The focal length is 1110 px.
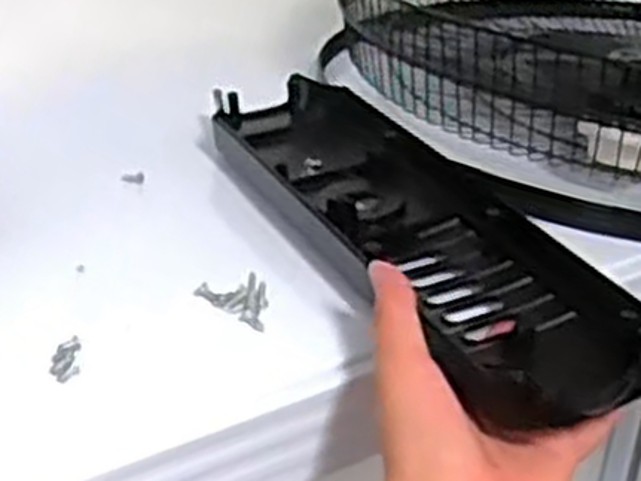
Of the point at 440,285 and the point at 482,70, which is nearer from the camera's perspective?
the point at 440,285

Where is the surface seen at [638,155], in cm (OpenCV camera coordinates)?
(21.2, -5.7, 73.3)

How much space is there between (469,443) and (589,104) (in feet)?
1.27

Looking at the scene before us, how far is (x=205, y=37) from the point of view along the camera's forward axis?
3.003ft

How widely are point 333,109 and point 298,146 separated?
3.5cm

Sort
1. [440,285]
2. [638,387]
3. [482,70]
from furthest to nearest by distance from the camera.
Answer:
1. [482,70]
2. [440,285]
3. [638,387]

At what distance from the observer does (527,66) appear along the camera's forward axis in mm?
760

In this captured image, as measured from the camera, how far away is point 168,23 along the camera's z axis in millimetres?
897

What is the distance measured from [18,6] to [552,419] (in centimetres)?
55.6

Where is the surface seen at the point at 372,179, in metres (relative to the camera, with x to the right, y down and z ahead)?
(0.030, -0.034, 0.631)

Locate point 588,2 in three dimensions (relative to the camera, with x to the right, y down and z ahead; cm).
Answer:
(24.9, -22.1, 103.9)

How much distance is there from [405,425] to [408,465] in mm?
16

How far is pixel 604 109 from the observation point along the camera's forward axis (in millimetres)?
744

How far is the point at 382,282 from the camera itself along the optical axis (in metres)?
0.47

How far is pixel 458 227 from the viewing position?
59.6 cm

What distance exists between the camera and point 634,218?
2.180 feet

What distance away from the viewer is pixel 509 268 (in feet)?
1.80

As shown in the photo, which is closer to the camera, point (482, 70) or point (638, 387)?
point (638, 387)

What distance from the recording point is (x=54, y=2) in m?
0.85

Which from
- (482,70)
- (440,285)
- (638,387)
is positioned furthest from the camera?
(482,70)

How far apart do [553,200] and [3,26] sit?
420 mm

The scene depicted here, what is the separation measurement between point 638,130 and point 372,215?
0.779 ft
